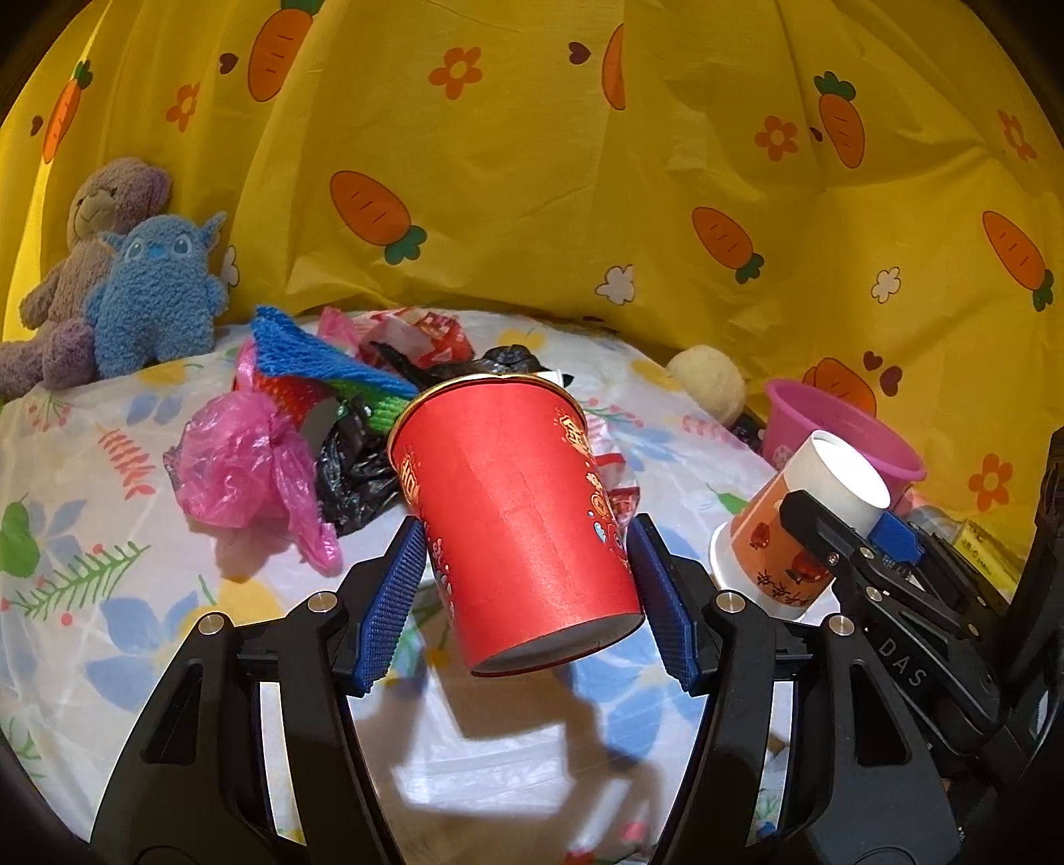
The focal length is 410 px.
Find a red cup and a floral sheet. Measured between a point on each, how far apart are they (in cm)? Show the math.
Red cup: at (493, 460), depth ≈ 11.2 cm
Floral sheet: at (563, 764), depth ≈ 12.9 cm
Difference in the image plane ≈ 14.0 cm
Depth difference = 12.9 − 11.2 = 1.7 cm
Total distance = √(difference in the image plane² + depth difference²) = √(14.0² + 1.7²) = 14.1 cm
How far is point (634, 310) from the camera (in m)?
0.56
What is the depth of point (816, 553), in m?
0.12
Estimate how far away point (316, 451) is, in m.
0.23
